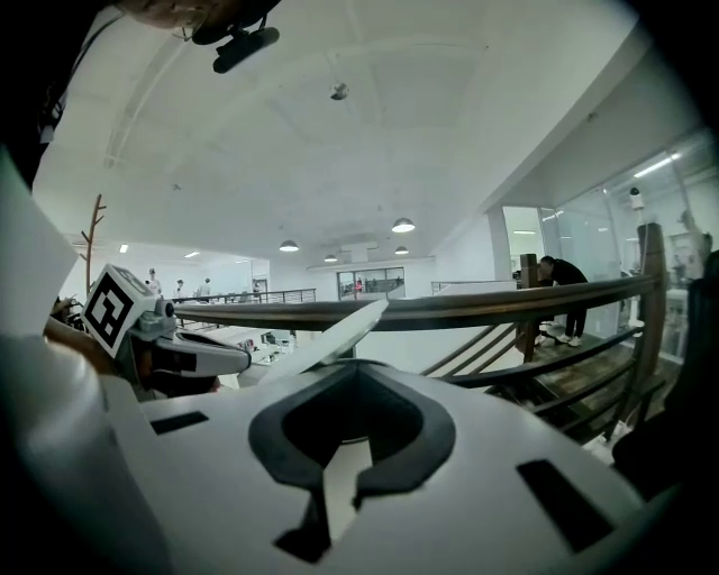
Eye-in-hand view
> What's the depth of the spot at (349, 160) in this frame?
291.2 centimetres from the camera.
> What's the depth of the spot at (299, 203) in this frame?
411.6 centimetres from the camera.
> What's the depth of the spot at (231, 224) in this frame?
382.4 centimetres from the camera.
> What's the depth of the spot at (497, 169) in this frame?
145.8 centimetres from the camera.
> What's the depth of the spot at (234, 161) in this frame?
232.9 centimetres from the camera.
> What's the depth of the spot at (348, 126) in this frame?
215.0 centimetres from the camera.
